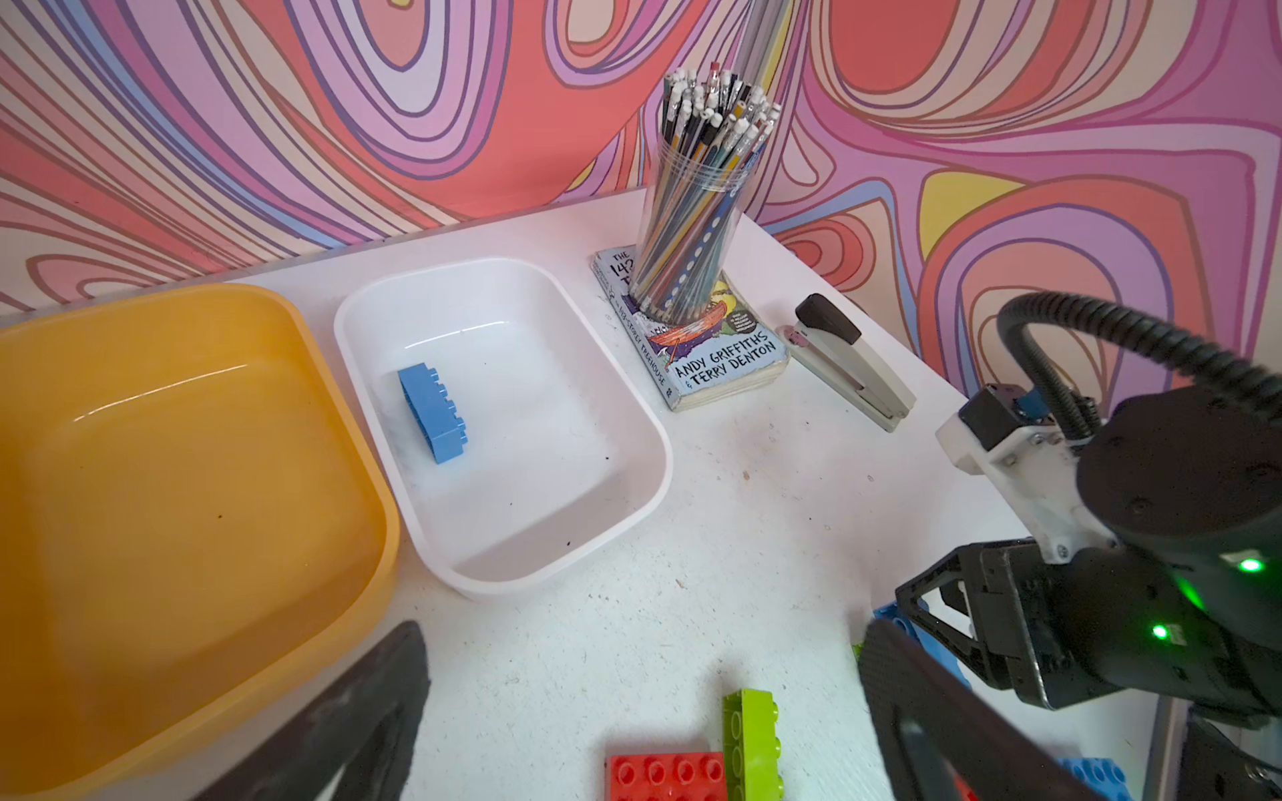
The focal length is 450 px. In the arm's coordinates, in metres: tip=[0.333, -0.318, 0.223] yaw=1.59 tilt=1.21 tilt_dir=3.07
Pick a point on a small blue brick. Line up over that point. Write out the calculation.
Small blue brick: at (443, 426)
Spot straight below the gripper: (550, 760)
Error right in the image ≈ -0.098 m
Error up in the image ≈ 0.166 m
Image right, in the arm's axes = (cos(yaw), sin(yaw)) = (cos(1.59), sin(1.59)) = (-0.019, 1.000)
Image up, in the arm's axes = (-sin(yaw), cos(yaw)) = (-1.000, -0.019)
Move = error right × image right + error up × image up = -0.098 × (-0.019, 1.000) + 0.166 × (-1.000, -0.019) = (-0.164, -0.101) m
Goal = tip + move = (0.333, -0.318) + (-0.164, -0.101) = (0.169, -0.419) m
Distance to move = √((-0.164)² + (-0.101)²) = 0.193 m
Lined up before moving (within 0.02 m)? 0.193 ≥ 0.02, so no
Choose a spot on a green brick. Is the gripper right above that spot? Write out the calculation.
Green brick: at (750, 710)
Spot straight below the gripper: (550, 760)
Error right in the image ≈ 0.106 m
Error up in the image ≈ 0.020 m
Image right, in the arm's axes = (cos(yaw), sin(yaw)) = (cos(1.59), sin(1.59)) = (-0.019, 1.000)
Image up, in the arm's axes = (-sin(yaw), cos(yaw)) = (-1.000, -0.019)
Move = error right × image right + error up × image up = 0.106 × (-0.019, 1.000) + 0.020 × (-1.000, -0.019) = (-0.022, 0.106) m
Goal = tip + move = (0.333, -0.318) + (-0.022, 0.106) = (0.311, -0.212) m
Distance to move = √((-0.022)² + 0.106²) = 0.108 m
Lined up (within 0.02 m)? 0.108 ≥ 0.02, so no
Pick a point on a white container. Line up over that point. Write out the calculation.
White container: at (558, 474)
Spot straight below the gripper: (550, 760)
Error right in the image ≈ -0.016 m
Error up in the image ≈ 0.162 m
Image right, in the arm's axes = (cos(yaw), sin(yaw)) = (cos(1.59), sin(1.59)) = (-0.019, 1.000)
Image up, in the arm's axes = (-sin(yaw), cos(yaw)) = (-1.000, -0.019)
Move = error right × image right + error up × image up = -0.016 × (-0.019, 1.000) + 0.162 × (-1.000, -0.019) = (-0.162, -0.019) m
Goal = tip + move = (0.333, -0.318) + (-0.162, -0.019) = (0.171, -0.337) m
Distance to move = √((-0.162)² + (-0.019)²) = 0.163 m
Lined up before moving (within 0.02 m)? 0.163 ≥ 0.02, so no
